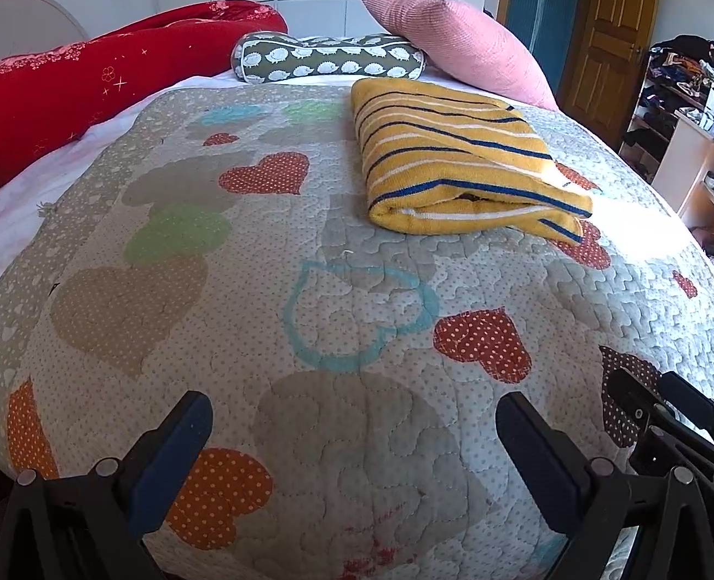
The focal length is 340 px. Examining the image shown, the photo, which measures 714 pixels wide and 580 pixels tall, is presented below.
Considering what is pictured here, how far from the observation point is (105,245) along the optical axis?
231 millimetres

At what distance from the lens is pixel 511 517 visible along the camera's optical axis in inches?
4.92

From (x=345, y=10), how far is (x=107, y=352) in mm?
2226

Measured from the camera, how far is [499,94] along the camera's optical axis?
63.3 cm

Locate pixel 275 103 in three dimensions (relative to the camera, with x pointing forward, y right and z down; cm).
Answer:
(45.8, -12.6, -29.1)

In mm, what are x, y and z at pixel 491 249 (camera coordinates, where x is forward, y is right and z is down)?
(247, 105, -32)

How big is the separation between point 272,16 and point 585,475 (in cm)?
162.0

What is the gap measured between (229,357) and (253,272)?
0.07 m

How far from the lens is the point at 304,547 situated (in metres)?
0.12

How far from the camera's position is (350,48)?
57.2 cm

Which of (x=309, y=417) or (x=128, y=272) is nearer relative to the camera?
(x=309, y=417)

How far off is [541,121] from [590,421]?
58.7cm

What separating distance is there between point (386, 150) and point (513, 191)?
102mm

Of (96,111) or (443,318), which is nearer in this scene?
(443,318)

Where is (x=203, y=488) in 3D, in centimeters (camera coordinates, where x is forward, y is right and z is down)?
(12.6, -7.2, 9.3)

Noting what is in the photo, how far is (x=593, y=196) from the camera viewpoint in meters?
0.33

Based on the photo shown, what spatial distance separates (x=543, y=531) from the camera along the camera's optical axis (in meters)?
0.12

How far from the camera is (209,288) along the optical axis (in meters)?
0.21

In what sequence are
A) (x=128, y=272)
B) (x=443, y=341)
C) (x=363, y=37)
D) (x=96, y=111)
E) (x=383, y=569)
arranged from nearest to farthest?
(x=383, y=569)
(x=443, y=341)
(x=128, y=272)
(x=96, y=111)
(x=363, y=37)

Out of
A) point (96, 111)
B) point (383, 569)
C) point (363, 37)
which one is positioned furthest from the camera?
point (363, 37)

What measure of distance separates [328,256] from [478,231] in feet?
0.41

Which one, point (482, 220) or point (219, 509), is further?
point (482, 220)

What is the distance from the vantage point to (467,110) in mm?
299
